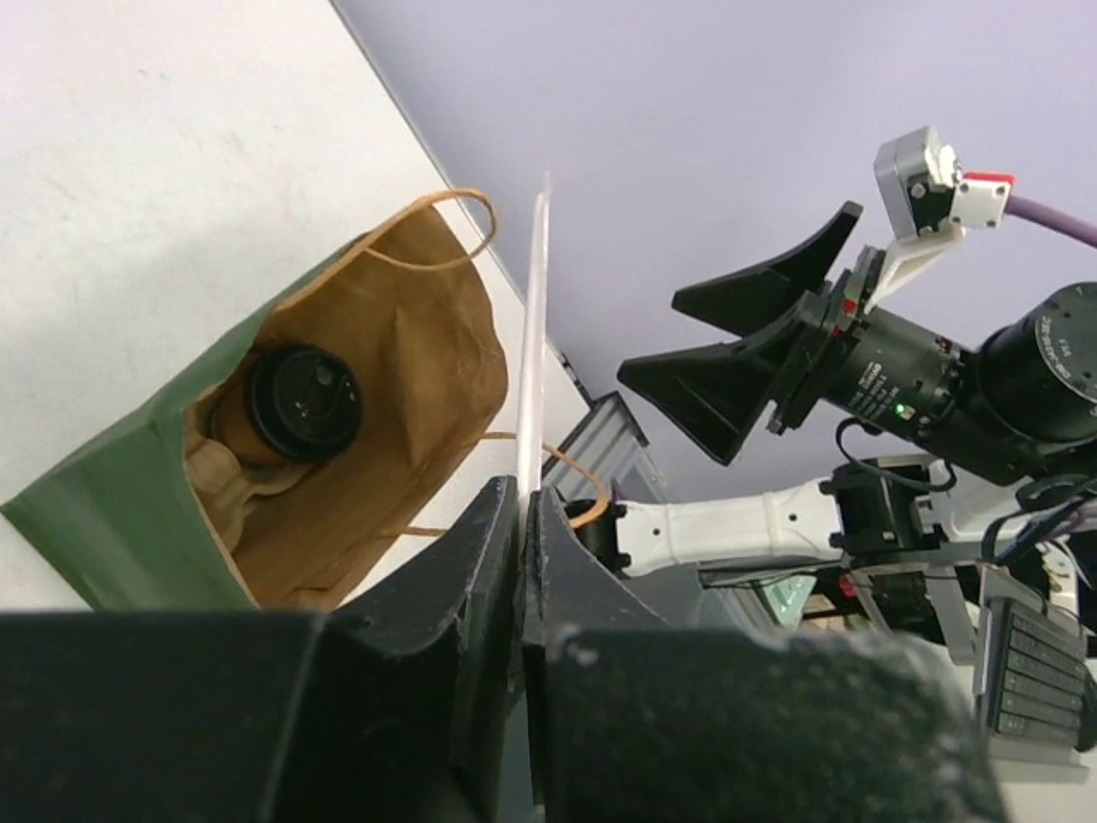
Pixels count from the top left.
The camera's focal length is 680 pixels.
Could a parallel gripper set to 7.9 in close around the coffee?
yes
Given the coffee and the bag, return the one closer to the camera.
the bag
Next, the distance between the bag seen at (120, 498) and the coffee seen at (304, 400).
around 6.4 in
